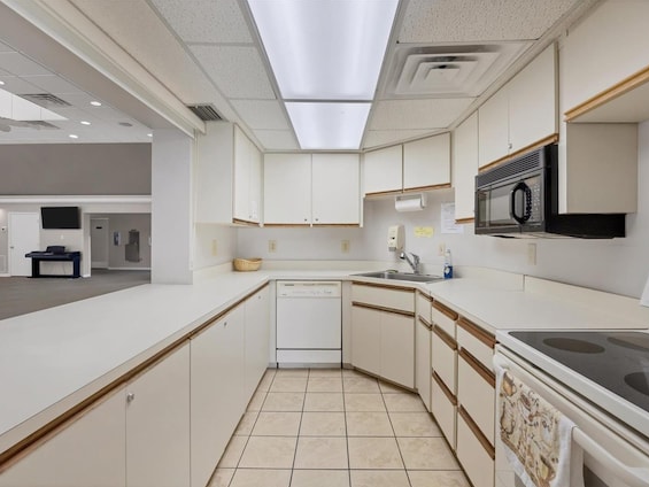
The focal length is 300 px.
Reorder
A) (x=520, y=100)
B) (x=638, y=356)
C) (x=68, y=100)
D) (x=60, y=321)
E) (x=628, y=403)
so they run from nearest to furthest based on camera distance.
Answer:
(x=628, y=403)
(x=638, y=356)
(x=60, y=321)
(x=520, y=100)
(x=68, y=100)

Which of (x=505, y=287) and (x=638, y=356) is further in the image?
(x=505, y=287)

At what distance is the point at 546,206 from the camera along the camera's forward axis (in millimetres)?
1250

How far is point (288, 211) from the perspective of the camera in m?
3.19

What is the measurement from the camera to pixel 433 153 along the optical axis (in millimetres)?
2565

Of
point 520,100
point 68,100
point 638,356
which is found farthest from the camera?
point 68,100

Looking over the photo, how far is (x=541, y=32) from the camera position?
4.21 ft

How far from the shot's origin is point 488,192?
5.62 feet

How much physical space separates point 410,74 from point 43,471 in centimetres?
205

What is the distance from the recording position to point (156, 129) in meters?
2.25

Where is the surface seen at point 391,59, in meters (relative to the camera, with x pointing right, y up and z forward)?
(0.34, 0.94, 1.50)

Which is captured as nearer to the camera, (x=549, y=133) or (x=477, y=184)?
(x=549, y=133)

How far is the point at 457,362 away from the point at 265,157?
262 cm

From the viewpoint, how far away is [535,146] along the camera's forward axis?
55.6 inches

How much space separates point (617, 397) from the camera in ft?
2.09

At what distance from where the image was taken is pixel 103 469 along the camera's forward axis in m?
0.77

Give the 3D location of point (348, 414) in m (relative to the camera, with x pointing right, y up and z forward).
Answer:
(0.18, -1.24, 2.15)

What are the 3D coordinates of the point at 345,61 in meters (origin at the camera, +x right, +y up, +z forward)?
(0.11, 0.97, 1.56)

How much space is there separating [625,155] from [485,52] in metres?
0.78

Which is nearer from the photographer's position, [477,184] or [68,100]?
[477,184]

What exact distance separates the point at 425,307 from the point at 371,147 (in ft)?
5.49

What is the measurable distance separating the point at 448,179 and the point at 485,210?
0.79m

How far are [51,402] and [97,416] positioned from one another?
16cm
